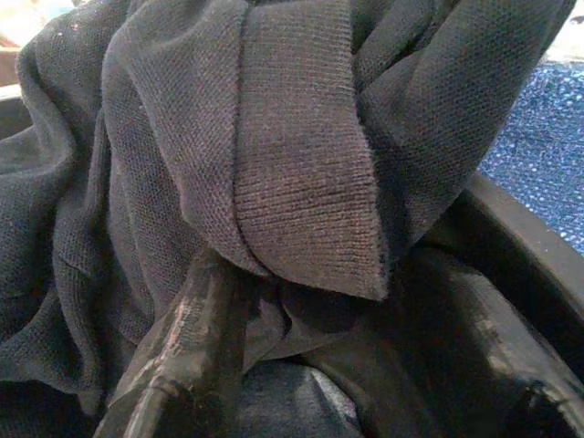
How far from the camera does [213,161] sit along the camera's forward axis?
0.215 feet

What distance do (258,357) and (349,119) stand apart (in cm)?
8.7

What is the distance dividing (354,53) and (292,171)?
0.031 metres

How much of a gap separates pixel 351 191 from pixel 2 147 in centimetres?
11.6

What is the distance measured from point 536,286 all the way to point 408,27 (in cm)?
5.4

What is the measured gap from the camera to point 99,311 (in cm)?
10.7

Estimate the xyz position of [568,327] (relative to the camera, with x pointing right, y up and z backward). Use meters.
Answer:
(0.045, -0.018, -0.062)

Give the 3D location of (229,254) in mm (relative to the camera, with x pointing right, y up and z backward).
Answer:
(-13, -7, -71)

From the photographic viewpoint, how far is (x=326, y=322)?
0.105 metres

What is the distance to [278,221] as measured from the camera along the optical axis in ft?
0.216

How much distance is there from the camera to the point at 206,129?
6.8 centimetres

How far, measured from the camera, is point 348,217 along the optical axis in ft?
0.207

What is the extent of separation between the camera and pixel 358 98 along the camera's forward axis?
72 mm

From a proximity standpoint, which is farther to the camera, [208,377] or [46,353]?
[46,353]

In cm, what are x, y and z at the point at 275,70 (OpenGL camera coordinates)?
(-0.4, 2.7, -6.9)

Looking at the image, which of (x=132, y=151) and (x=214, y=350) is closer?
(x=214, y=350)

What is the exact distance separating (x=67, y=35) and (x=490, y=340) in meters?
0.124

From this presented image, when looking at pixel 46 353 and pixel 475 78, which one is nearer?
pixel 475 78

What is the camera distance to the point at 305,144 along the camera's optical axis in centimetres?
6.4

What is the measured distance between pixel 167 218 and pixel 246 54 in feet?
0.145

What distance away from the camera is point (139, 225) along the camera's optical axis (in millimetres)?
91
